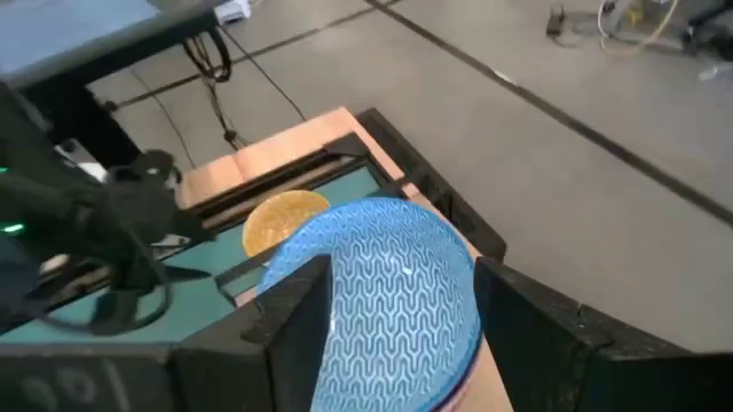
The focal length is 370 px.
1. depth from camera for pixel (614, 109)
Approximately 72.5 inches
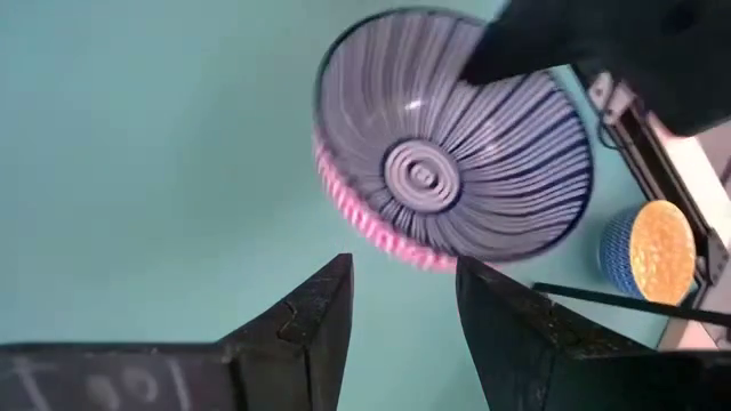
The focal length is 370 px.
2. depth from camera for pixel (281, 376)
Approximately 1.9 inches
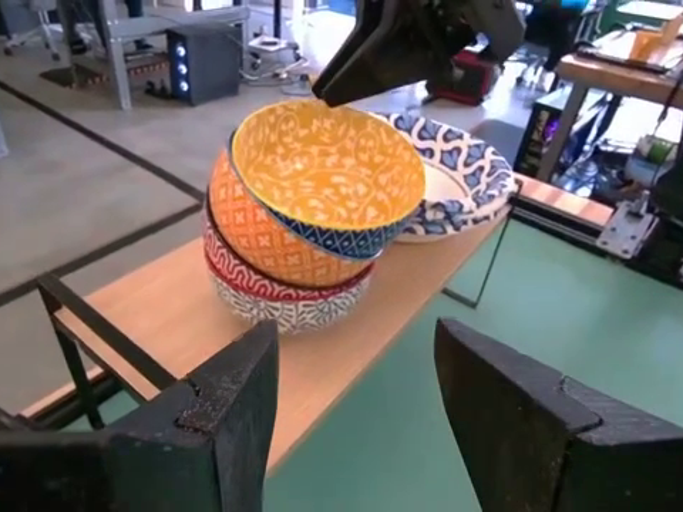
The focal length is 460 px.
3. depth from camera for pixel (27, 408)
Approximately 16.1 inches
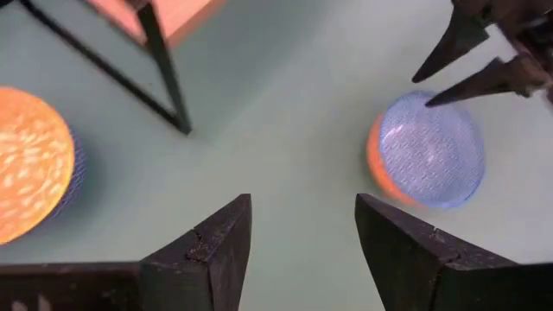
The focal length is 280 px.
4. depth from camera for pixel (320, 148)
Approximately 12.8 inches
